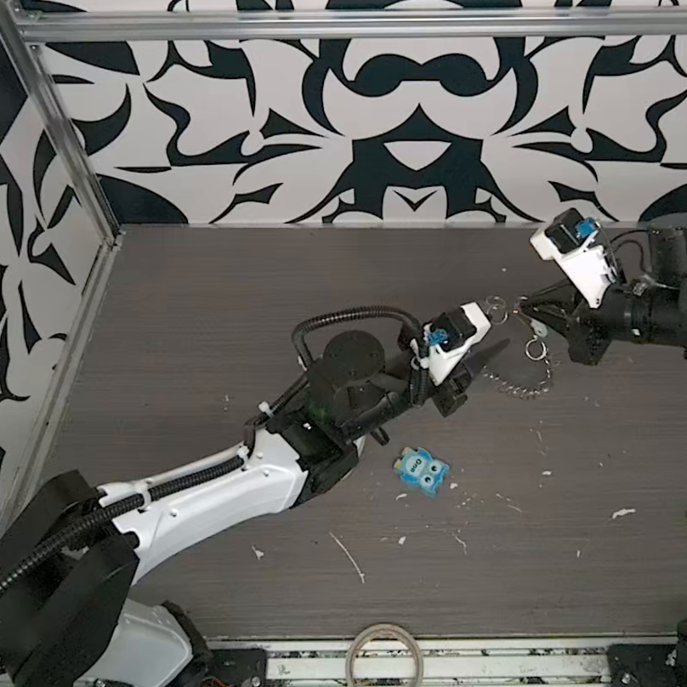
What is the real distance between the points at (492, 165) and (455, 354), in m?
0.642
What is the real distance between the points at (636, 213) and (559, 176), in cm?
19.6
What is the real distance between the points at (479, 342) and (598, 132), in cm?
66.3
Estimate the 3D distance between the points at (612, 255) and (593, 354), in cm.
9.8
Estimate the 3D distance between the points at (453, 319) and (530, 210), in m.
0.742
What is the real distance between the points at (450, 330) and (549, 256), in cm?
12.5
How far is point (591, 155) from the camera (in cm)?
115.1
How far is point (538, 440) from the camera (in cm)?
95.8
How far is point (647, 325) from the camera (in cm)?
60.0
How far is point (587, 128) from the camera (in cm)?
112.0
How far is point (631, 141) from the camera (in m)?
1.140
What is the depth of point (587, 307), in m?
0.618
